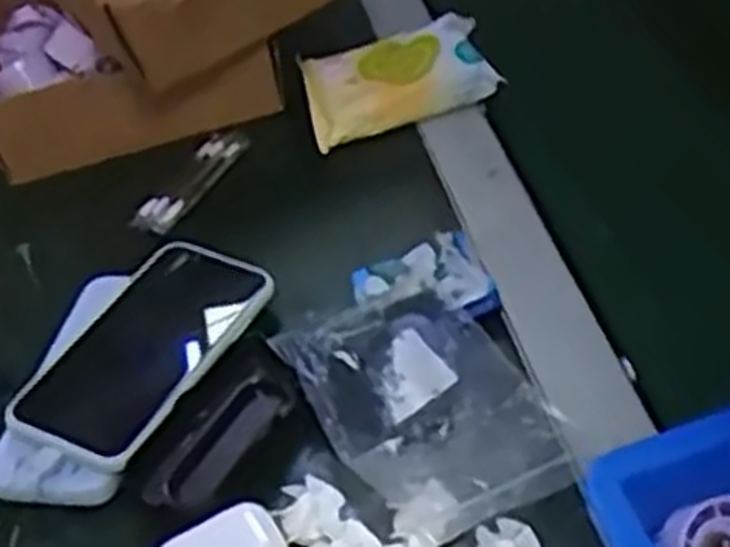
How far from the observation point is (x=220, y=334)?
63.0 centimetres

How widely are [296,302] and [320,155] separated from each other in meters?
0.15

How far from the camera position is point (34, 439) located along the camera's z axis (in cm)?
58.1

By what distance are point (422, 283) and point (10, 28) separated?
419 millimetres

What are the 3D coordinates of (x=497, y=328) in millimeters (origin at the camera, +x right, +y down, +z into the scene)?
(77, 32, 632)

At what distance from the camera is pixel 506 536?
1.653 ft

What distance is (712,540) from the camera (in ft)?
1.41

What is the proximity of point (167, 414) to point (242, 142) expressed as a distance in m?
0.26

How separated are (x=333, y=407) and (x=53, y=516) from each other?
15.0cm

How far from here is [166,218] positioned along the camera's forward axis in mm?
736

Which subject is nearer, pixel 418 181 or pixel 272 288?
pixel 272 288

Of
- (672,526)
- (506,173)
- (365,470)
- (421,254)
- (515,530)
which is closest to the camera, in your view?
(672,526)

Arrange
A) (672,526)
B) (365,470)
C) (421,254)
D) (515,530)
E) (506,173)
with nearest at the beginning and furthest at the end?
(672,526) → (515,530) → (365,470) → (421,254) → (506,173)

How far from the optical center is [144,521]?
55.2 centimetres

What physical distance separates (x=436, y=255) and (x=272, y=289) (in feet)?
0.33

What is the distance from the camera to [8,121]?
74.6 cm

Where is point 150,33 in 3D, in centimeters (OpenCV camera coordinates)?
(-13.3, -15.0, 69.0)

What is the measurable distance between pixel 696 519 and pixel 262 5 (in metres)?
0.46

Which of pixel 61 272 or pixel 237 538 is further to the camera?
pixel 61 272

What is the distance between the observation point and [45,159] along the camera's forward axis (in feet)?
2.55

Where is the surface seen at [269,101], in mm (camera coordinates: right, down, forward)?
(-71, -130, 829)

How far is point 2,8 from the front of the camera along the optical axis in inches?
35.35

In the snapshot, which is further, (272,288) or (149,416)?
(272,288)
